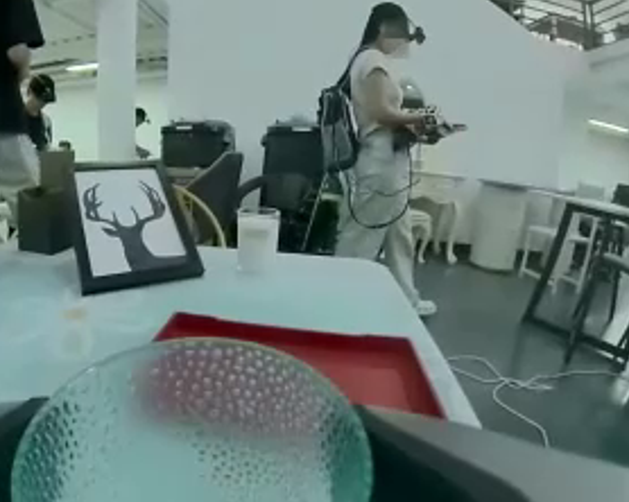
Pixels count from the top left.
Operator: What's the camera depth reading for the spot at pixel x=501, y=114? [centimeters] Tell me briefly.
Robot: 295.7cm from the camera.
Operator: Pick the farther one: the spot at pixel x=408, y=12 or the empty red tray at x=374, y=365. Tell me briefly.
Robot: the spot at pixel x=408, y=12
